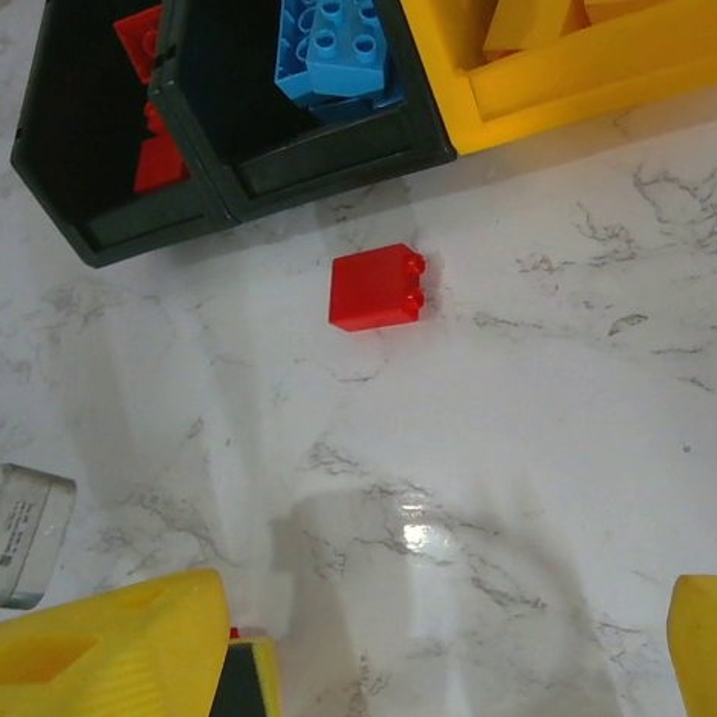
Which direction, left or right, would the small blue brick located at <347, 46> travel in this view if relocated to the gripper's other side?
right
Is the gripper's horizontal pixel coordinate larger or smaller than the small blue brick located at <347, 46>'s, when x is measured from the left edge of the camera image?
larger
If the yellow bin located at <670, 46> were dragged vertically to the bottom of the photo, would the bottom-right quarter contain it?
yes
